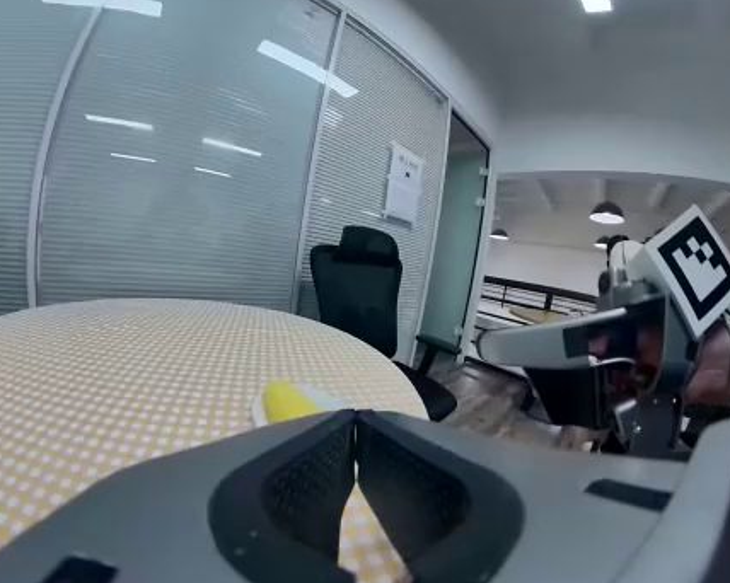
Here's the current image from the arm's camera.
Prompt: Which object, the surface at (425, 287) or the surface at (357, 99), has more distance to the camera?
Response: Checking the surface at (425, 287) against the surface at (357, 99), the farther from the camera turns out to be the surface at (425, 287).

Prompt: What distance separates the surface at (299, 166) from the camera?
Response: Judging by eye, the surface at (299, 166) is 1.10 meters from the camera.

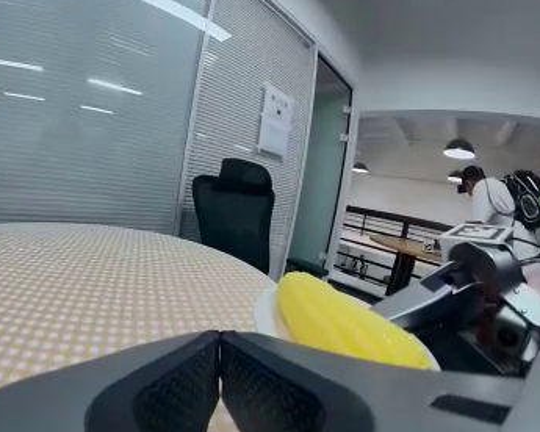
Prompt: Which object, the surface at (171, 2) or the surface at (66, 304), has more distance to the camera?
Response: Checking the surface at (171, 2) against the surface at (66, 304), the farther from the camera turns out to be the surface at (171, 2).

Prompt: What distance separates the surface at (198, 13) from the camera?
Response: Judging by eye, the surface at (198, 13) is 1.02 meters from the camera.

